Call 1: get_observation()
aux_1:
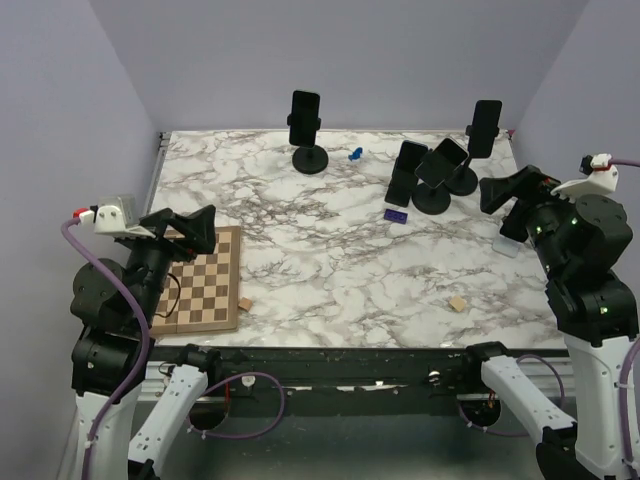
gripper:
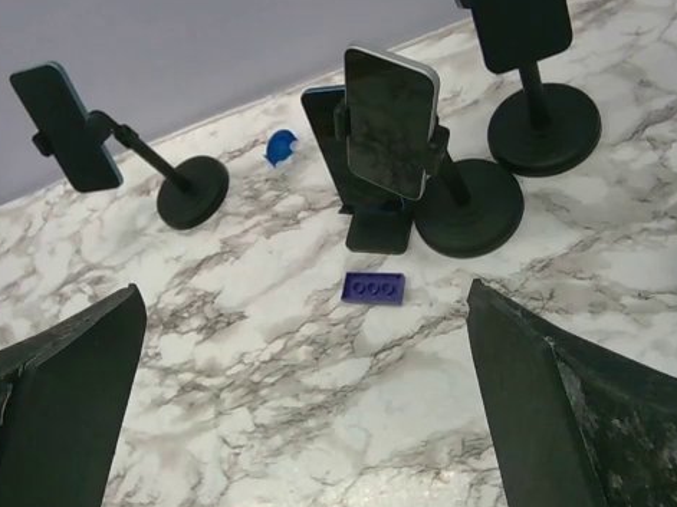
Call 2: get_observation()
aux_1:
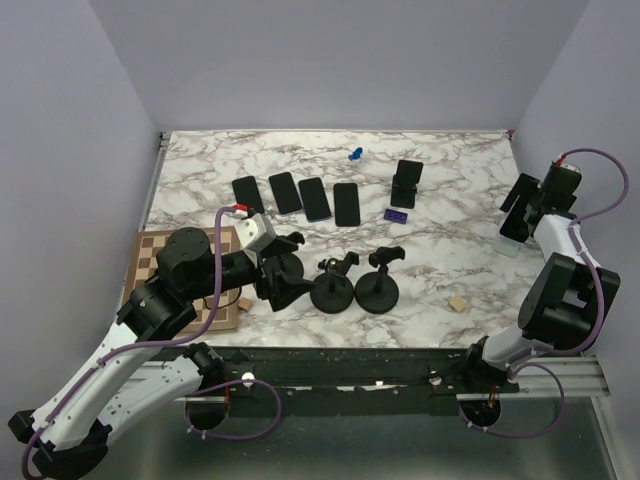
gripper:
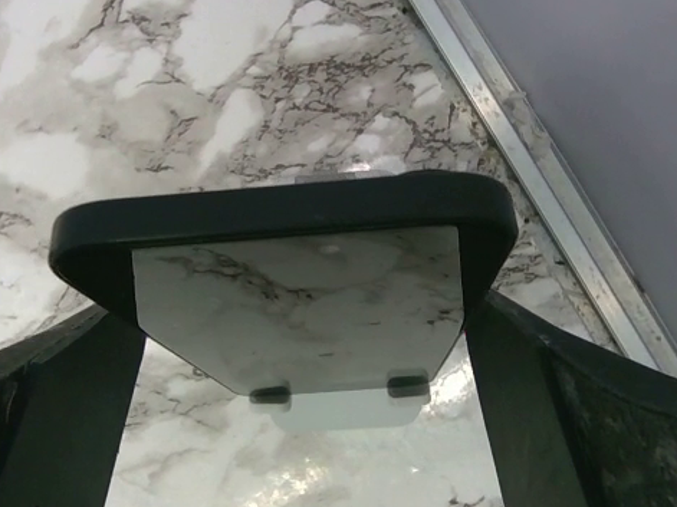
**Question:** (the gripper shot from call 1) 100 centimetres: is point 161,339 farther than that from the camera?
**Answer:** No

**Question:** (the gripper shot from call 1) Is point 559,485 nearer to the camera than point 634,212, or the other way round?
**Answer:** Point 559,485

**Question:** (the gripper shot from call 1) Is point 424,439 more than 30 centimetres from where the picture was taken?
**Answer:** Yes

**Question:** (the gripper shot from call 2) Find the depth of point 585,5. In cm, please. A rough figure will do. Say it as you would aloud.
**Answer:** Nineteen centimetres

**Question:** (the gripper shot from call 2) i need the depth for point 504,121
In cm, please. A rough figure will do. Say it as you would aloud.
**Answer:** Twenty-seven centimetres

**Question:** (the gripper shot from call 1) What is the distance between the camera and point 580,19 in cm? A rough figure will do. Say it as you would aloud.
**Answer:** Sixty-four centimetres

